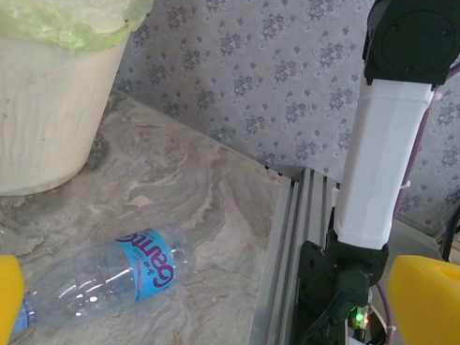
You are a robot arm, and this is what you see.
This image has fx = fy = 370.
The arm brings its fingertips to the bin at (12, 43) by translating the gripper 17 centimeters to the left, 1 centimeter up and 25 centimeters forward.
